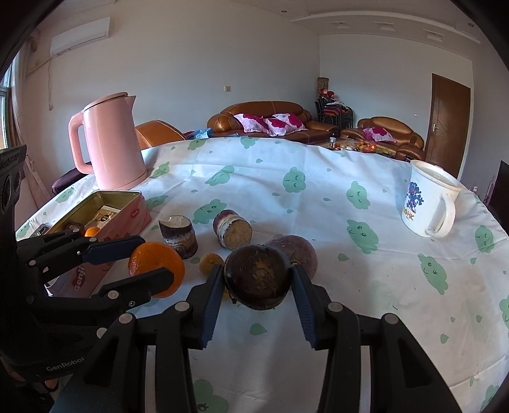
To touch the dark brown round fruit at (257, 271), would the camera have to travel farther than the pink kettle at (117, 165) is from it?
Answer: no
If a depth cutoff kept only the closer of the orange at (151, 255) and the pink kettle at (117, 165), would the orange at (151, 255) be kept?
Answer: yes
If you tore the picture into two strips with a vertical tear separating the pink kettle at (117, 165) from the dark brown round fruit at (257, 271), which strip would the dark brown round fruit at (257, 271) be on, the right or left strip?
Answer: right
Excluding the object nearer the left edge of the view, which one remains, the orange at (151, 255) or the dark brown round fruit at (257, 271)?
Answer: the dark brown round fruit
